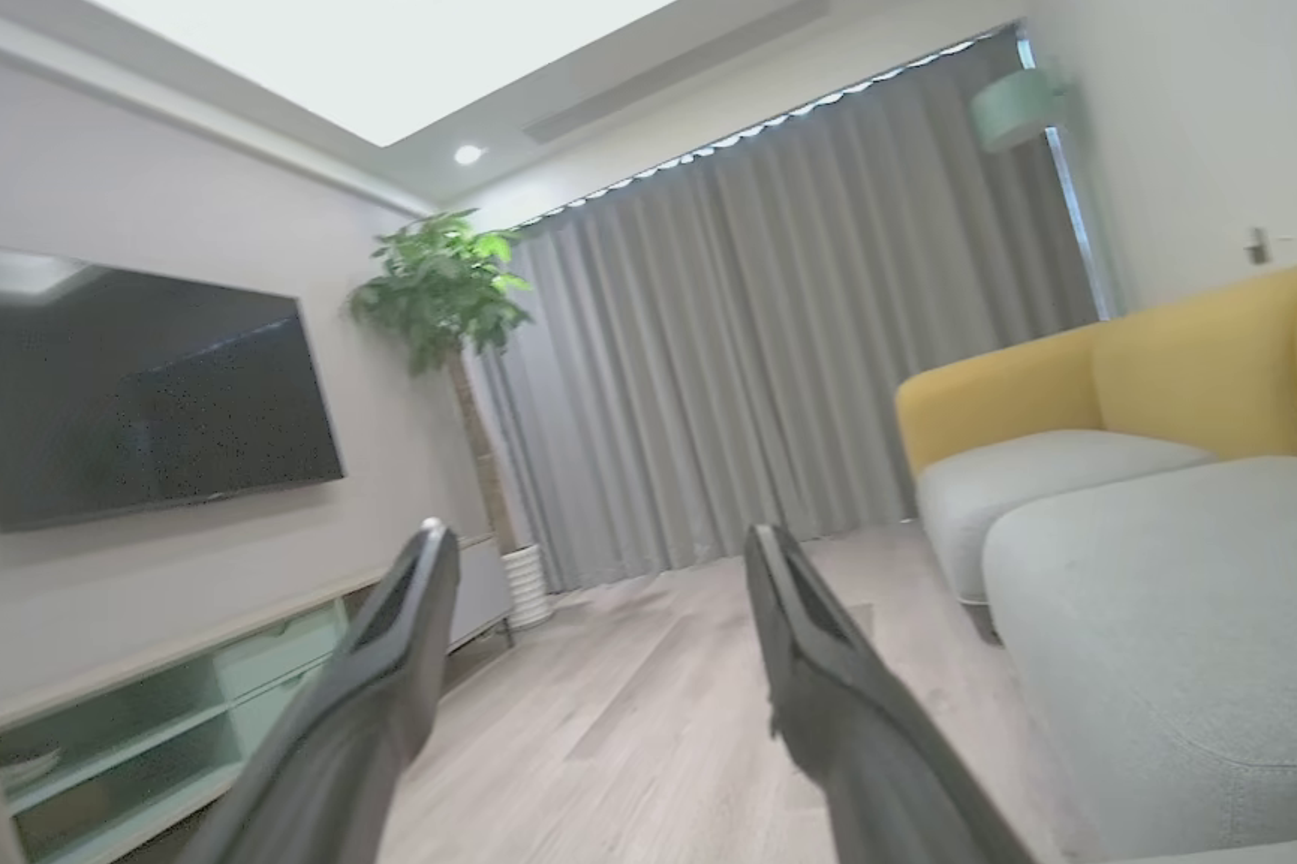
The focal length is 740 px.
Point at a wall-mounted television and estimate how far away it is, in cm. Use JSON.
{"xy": [131, 375], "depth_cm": 207.1}
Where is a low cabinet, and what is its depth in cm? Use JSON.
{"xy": [131, 743], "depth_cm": 165.6}
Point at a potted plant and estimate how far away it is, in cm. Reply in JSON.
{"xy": [439, 285], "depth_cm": 318.2}
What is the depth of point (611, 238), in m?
3.860
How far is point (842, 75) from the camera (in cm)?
336.2
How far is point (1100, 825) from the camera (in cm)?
71.3
